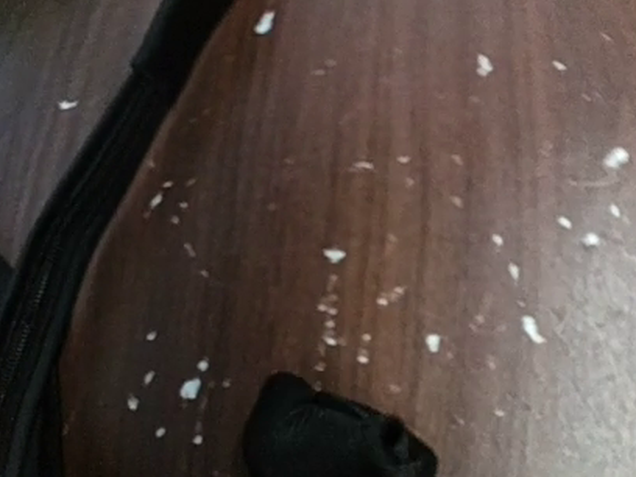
the surface at (526, 466) depth (from camera) ... 4in.
front-most of the surface at (563, 273), the surface at (78, 296) ... The surface at (563, 273).
range to the surface at (281, 281) ... 5in.
distance from camera to the surface at (148, 144) ... 5in.
the surface at (607, 337) distance from lens ... 4in.
